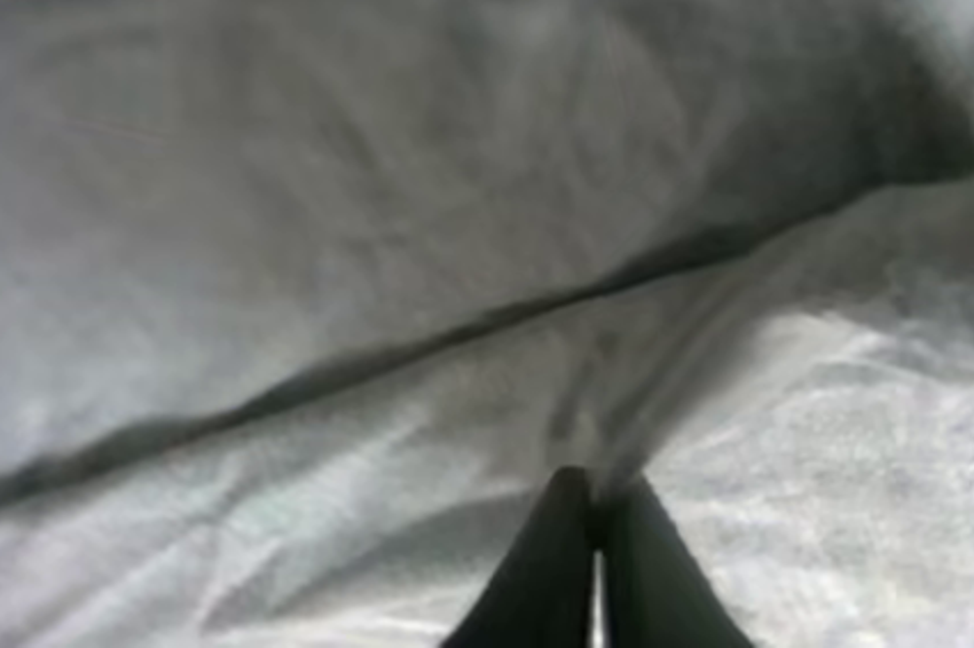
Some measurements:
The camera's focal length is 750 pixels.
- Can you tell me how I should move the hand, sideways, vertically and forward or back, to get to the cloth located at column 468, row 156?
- Shift 16 mm to the left, 40 mm up and 19 mm forward.
